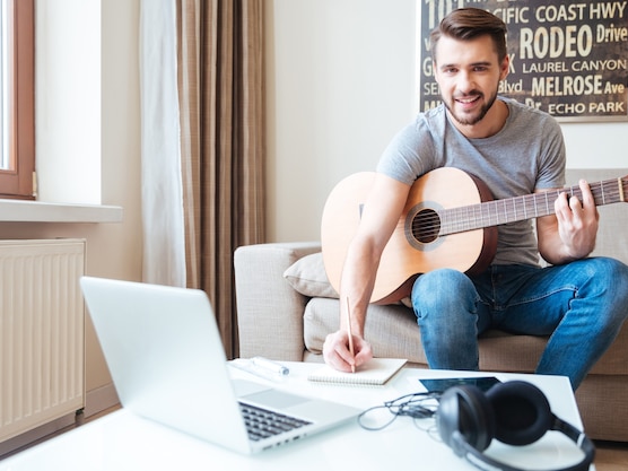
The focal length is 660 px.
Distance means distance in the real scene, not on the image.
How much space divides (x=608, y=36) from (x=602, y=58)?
0.08 meters

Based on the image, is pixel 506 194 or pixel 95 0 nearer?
pixel 506 194

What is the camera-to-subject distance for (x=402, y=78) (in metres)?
2.79

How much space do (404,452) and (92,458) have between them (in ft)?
1.14

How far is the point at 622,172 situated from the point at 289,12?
154cm

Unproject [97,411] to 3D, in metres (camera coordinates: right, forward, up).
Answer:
(-0.71, 2.17, -0.58)

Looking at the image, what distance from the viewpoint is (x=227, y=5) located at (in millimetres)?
2611

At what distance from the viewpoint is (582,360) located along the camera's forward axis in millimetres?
1451

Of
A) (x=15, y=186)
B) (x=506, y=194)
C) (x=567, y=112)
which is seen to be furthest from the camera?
(x=567, y=112)

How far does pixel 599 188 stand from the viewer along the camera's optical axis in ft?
4.72

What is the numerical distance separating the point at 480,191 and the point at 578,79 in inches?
49.4

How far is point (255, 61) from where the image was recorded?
281cm

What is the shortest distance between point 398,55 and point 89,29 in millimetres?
1256

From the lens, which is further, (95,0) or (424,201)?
(95,0)

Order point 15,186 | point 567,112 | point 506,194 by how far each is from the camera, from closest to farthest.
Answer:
point 506,194 → point 15,186 → point 567,112

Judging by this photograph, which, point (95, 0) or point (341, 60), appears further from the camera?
point (341, 60)

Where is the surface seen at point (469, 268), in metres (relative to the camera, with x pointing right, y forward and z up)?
(0.38, 1.60, -0.08)

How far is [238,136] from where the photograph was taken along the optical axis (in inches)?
108

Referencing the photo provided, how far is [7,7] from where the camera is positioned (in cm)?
208

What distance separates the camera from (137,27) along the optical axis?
94.5 inches

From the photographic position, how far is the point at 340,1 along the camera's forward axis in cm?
285

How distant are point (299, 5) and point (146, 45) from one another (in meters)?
0.83

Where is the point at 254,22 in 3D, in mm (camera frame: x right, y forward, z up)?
(-250, 2786, 901)
